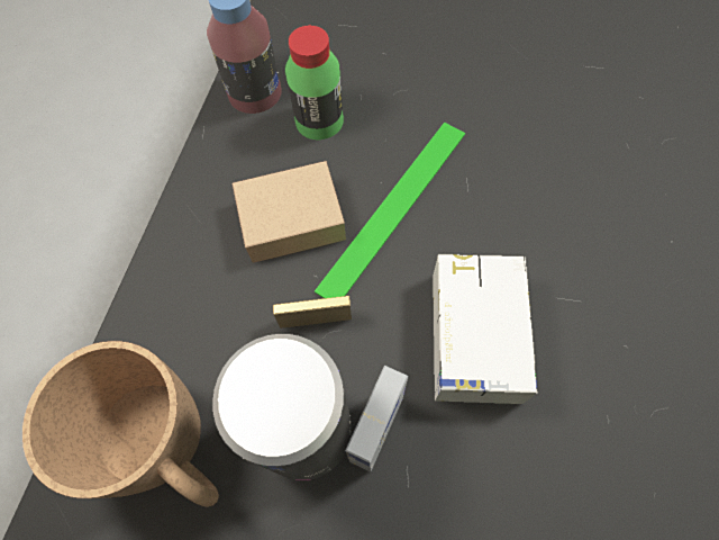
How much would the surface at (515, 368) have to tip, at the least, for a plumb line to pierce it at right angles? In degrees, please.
0
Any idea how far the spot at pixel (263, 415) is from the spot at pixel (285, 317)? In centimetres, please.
13.1
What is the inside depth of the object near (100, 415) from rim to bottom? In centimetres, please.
7.2
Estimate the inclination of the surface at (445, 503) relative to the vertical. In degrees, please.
90
